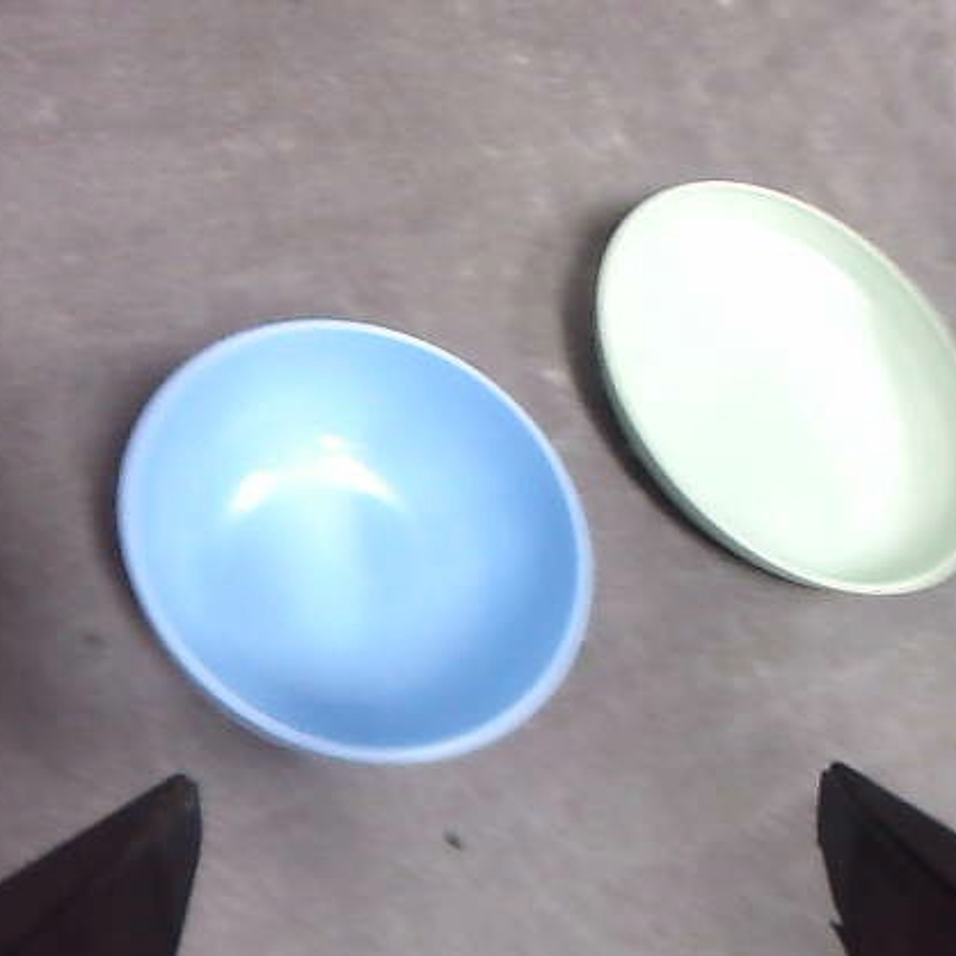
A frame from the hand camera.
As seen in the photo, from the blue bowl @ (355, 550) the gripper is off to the right.
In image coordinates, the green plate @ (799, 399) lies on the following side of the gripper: right.
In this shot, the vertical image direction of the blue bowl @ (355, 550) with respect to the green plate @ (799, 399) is down.
